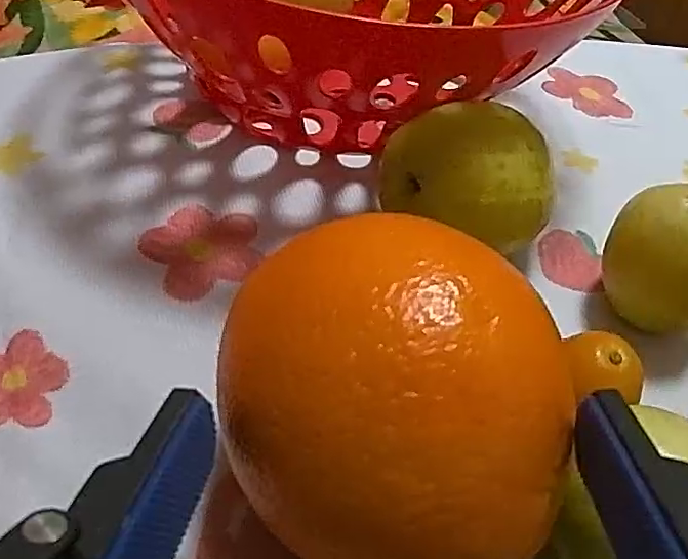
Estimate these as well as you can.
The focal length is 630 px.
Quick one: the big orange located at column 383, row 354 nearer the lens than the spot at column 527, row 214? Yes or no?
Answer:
Yes.
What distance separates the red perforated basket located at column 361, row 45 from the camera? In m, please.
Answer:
0.173 m.
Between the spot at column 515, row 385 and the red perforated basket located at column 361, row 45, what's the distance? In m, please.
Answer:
0.111 m.
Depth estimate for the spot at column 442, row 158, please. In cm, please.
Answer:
19.3 cm.
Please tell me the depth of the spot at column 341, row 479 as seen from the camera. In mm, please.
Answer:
104 mm.
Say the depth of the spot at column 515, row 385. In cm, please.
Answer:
10.8 cm.
